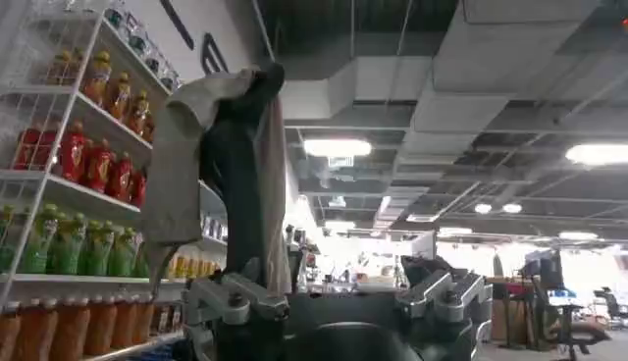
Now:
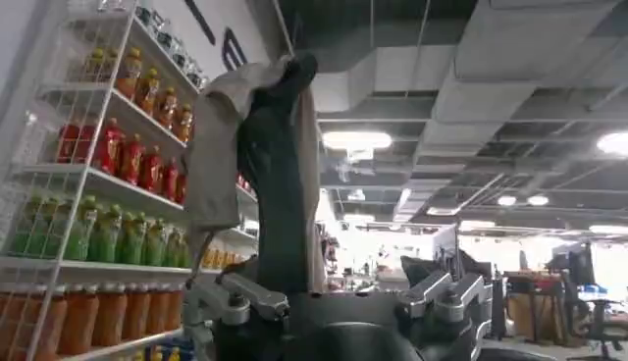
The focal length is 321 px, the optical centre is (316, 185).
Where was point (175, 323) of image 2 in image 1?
[143, 336]
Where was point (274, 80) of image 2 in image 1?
[240, 91]
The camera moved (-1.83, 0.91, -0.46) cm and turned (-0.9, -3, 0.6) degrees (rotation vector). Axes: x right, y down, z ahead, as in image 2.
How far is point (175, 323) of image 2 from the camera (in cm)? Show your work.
Same point in image 1: (143, 336)
Lens distortion: small
Without the rotation = (143, 336) rotated by (0.9, 3, -0.6) degrees = (167, 328)
Shift in x = 167 − 175 = -8 px, too small to triangulate
Depth ≈ 74.1 cm
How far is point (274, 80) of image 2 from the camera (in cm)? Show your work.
Same point in image 1: (240, 91)
Lens distortion: small
Without the rotation = (240, 91) rotated by (0.9, 3, -0.6) degrees = (256, 87)
Shift in x = 256 − 274 = -18 px
Pixels from centre = 256 − 316 = -60 px
Depth = (focal length × move right − pixels from centre × move ahead) ÷ shift = (321 × (-1.83) − (-60) × (-0.46)) ÷ (-18) = (-587.43 − 27.6) ÷ (-18) = -615.03 ÷ (-18) = 34.2 cm
